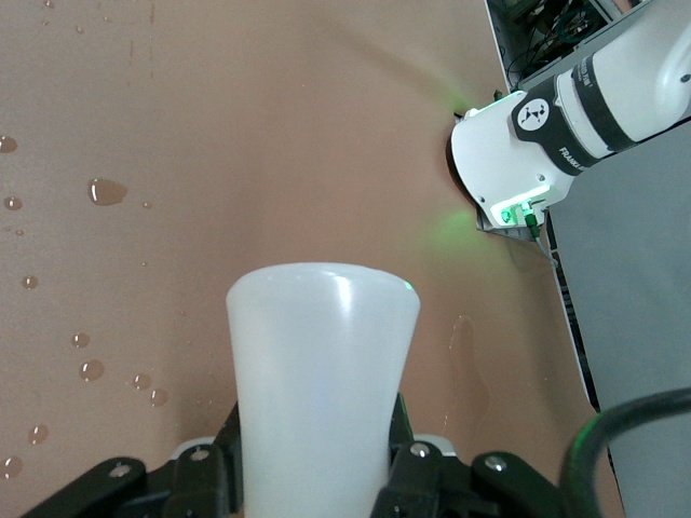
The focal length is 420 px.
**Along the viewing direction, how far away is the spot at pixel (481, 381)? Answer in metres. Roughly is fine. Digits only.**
0.47

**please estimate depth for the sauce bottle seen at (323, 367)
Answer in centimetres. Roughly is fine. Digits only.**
12

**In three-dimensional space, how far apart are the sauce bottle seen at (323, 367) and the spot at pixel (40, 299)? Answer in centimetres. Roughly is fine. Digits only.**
20

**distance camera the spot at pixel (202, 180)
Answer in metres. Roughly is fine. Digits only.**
0.32

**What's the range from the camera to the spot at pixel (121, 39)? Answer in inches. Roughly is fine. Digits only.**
12

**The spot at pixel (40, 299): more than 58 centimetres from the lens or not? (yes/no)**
no

